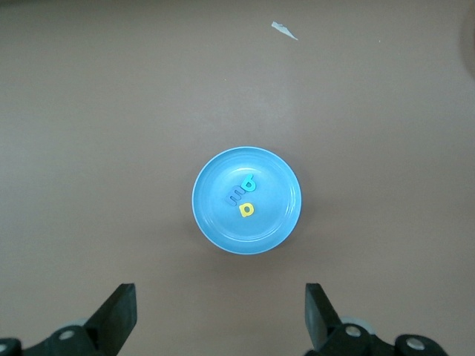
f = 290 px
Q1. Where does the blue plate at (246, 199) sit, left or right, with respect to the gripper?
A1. Right.

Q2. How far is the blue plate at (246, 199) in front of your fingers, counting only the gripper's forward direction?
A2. 37.5 cm.

